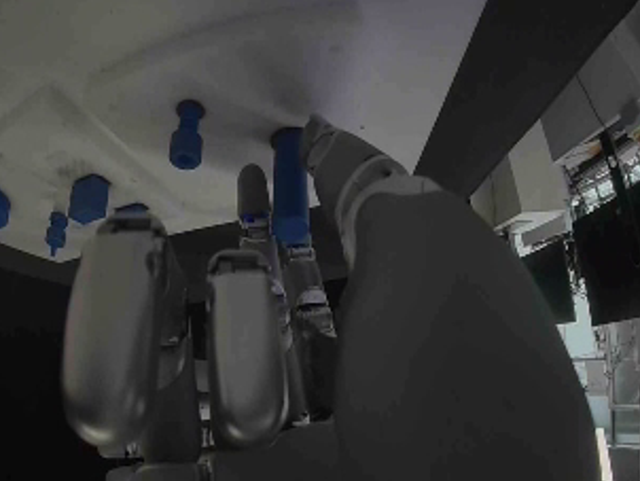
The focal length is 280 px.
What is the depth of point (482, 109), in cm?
16.1
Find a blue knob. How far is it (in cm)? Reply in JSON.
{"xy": [187, 145], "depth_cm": 9.6}
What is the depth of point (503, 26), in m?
0.103
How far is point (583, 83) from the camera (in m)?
0.705
